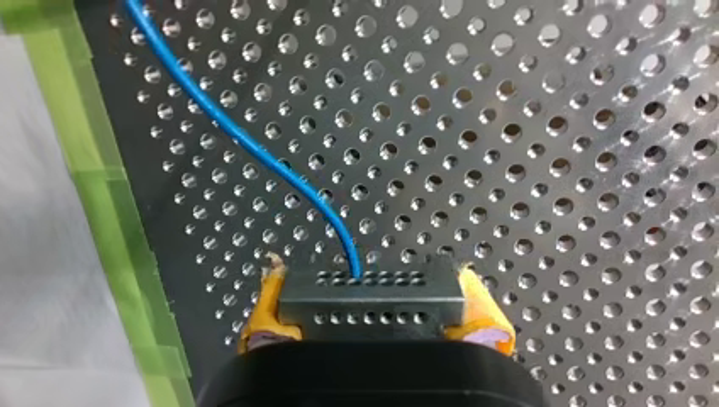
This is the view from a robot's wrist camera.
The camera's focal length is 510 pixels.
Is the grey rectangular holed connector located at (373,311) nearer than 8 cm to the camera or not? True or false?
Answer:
False.
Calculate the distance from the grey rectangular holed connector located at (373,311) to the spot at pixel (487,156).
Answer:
Roughly 16 cm.
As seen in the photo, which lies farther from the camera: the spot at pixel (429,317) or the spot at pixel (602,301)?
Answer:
The spot at pixel (602,301).
